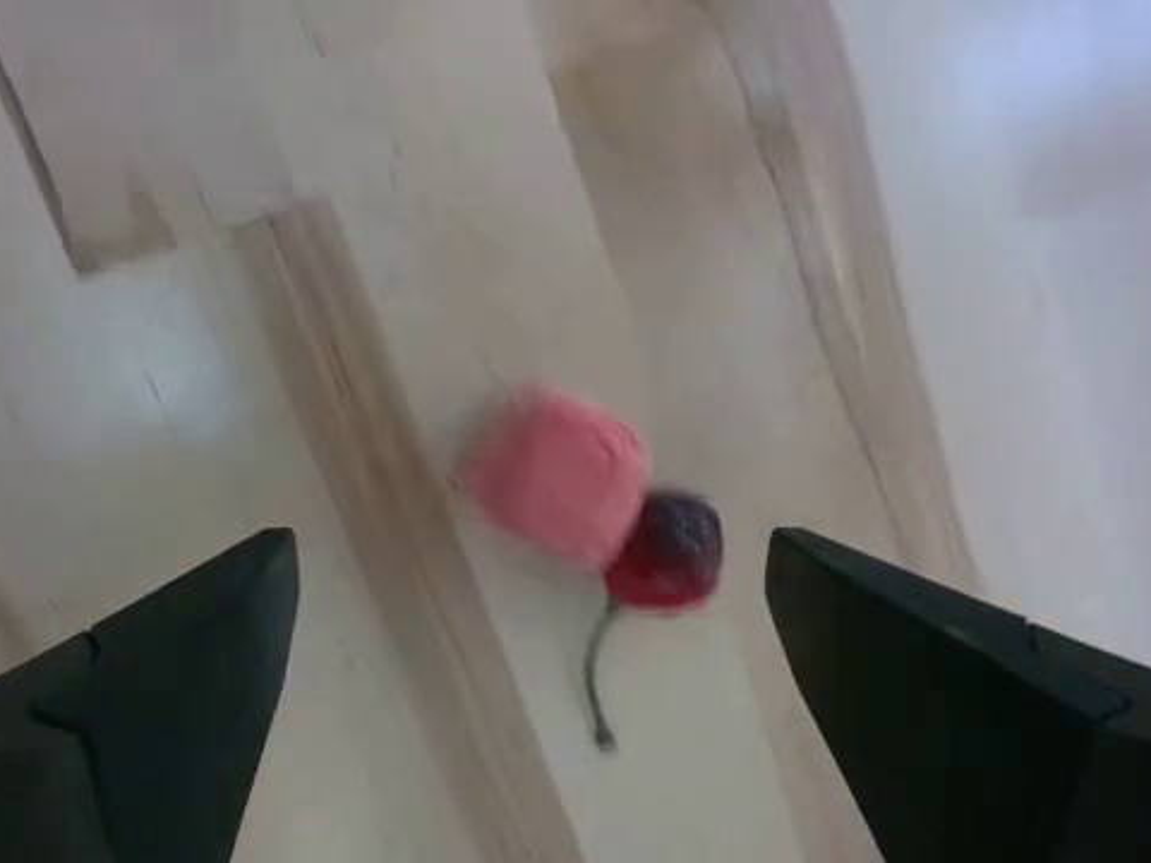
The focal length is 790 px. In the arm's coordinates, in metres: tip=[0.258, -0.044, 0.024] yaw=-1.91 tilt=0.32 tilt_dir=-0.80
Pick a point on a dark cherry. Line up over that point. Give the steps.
Dark cherry: at (670, 552)
Where the gripper would land: (533, 541)
Gap right in the picture: about 0.024 m
Gap up in the picture: about -0.003 m
Picture right, in the arm's axes = (cos(yaw), sin(yaw)) = (cos(-1.91), sin(-1.91)) = (-0.333, -0.943)
Picture up, in the arm's axes = (-sin(yaw), cos(yaw)) = (0.943, -0.333)
Move = gap right * picture right + gap up * picture up = 0.024 * (-0.333, -0.943) + (-0.003) * (0.943, -0.333) = (-0.011, -0.022) m
Goal = tip + move = (0.258, -0.044) + (-0.011, -0.022) = (0.247, -0.066) m
Length of the move = sqrt((-0.011)^2 + (-0.022)^2) = 0.025 m
Lined up to begin with (within 0.02 m)? 0.025 >= 0.02, so no
